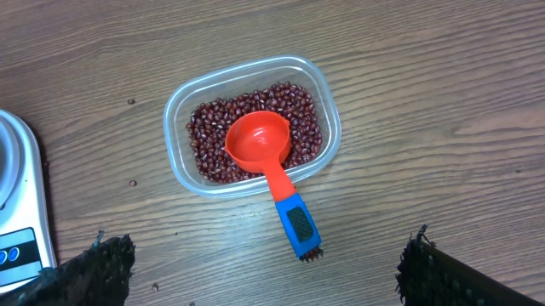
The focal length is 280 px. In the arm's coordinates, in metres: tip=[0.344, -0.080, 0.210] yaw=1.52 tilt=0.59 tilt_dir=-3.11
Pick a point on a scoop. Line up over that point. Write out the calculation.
Scoop: pixel (258, 133)
Going straight down, the gripper lands at: (278, 221)
Error right in the picture: about -0.023 m
Error up in the picture: about 0.086 m
Picture right, in the arm's axes = (cos(yaw), sin(yaw)) = (cos(1.52), sin(1.52)) = (0.051, 0.999)
Picture up, in the arm's axes = (-sin(yaw), cos(yaw)) = (-0.999, 0.051)
Move = error right * picture right + error up * picture up = -0.023 * (0.051, 0.999) + 0.086 * (-0.999, 0.051) = (-0.087, -0.019) m
New position = tip + move = (0.344, -0.080) + (-0.087, -0.019) = (0.257, -0.099) m
Length of the move = sqrt((-0.087)^2 + (-0.019)^2) = 0.089 m
Lined up to begin with (within 0.02 m)? 0.089 >= 0.02, so no
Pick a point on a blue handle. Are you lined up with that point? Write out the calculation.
Blue handle: pixel (301, 230)
Going straight down, the gripper lands at: (278, 221)
Error right in the picture: about 0.018 m
Error up in the picture: about -0.006 m
Picture right, in the arm's axes = (cos(yaw), sin(yaw)) = (cos(1.52), sin(1.52)) = (0.051, 0.999)
Picture up, in the arm's axes = (-sin(yaw), cos(yaw)) = (-0.999, 0.051)
Move = error right * picture right + error up * picture up = 0.018 * (0.051, 0.999) + (-0.006) * (-0.999, 0.051) = (0.007, 0.018) m
New position = tip + move = (0.344, -0.080) + (0.007, 0.018) = (0.351, -0.062) m
Length of the move = sqrt(0.007^2 + 0.018^2) = 0.019 m
Lined up (within 0.02 m)? 0.019 < 0.02, so yes
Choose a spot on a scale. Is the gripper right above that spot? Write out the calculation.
Scale: pixel (27, 256)
Going straight down, the gripper lands at: (278, 221)
Error right in the picture: about -0.280 m
Error up in the picture: about -0.050 m
Picture right, in the arm's axes = (cos(yaw), sin(yaw)) = (cos(1.52), sin(1.52)) = (0.051, 0.999)
Picture up, in the arm's axes = (-sin(yaw), cos(yaw)) = (-0.999, 0.051)
Move = error right * picture right + error up * picture up = -0.280 * (0.051, 0.999) + (-0.050) * (-0.999, 0.051) = (0.036, -0.282) m
New position = tip + move = (0.344, -0.080) + (0.036, -0.282) = (0.380, -0.362) m
Length of the move = sqrt(0.036^2 + (-0.282)^2) = 0.284 m
Lined up (within 0.02 m)? 0.284 >= 0.02, so no
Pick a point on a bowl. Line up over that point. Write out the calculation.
Bowl: pixel (250, 76)
Going straight down, the gripper lands at: (278, 221)
Error right in the picture: about -0.029 m
Error up in the picture: about 0.136 m
Picture right, in the arm's axes = (cos(yaw), sin(yaw)) = (cos(1.52), sin(1.52)) = (0.051, 0.999)
Picture up, in the arm's axes = (-sin(yaw), cos(yaw)) = (-0.999, 0.051)
Move = error right * picture right + error up * picture up = -0.029 * (0.051, 0.999) + 0.136 * (-0.999, 0.051) = (-0.137, -0.022) m
New position = tip + move = (0.344, -0.080) + (-0.137, -0.022) = (0.207, -0.102) m
Length of the move = sqrt((-0.137)^2 + (-0.022)^2) = 0.139 m
Lined up to begin with (within 0.02 m)? 0.139 >= 0.02, so no
